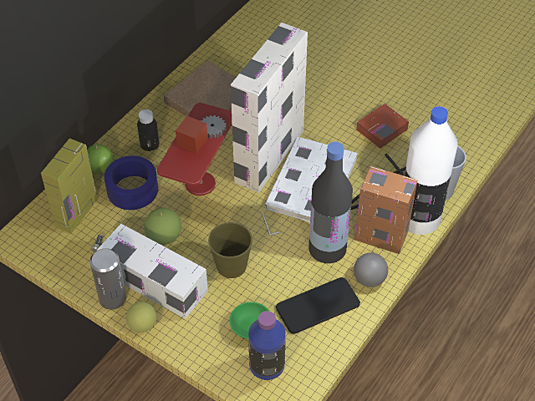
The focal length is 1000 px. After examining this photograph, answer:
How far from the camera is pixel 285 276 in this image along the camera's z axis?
196.7 centimetres

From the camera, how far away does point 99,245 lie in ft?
6.57

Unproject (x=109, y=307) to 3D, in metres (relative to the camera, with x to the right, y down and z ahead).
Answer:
(-0.300, 0.205, 1.909)

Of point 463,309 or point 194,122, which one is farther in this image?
point 463,309

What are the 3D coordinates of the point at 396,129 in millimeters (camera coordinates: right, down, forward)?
(280, -153, 2176)

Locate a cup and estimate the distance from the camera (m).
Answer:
(231, 245), 1.980 m

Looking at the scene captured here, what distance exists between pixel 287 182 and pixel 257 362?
1.493 feet

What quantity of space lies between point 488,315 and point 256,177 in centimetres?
119.4

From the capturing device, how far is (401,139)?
219.6 centimetres

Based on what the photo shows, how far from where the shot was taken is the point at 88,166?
2.00 meters

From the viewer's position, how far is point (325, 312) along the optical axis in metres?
1.91

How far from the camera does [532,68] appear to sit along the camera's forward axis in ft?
7.66

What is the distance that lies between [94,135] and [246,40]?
427 mm

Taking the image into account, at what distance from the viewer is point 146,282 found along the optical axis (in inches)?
74.43

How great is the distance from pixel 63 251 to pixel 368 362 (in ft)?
3.83

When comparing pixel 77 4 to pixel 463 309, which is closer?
pixel 77 4

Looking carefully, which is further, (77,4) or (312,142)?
(312,142)

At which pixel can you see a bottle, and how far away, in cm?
(147, 130), 212.3 cm

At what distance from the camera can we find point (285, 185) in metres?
2.09
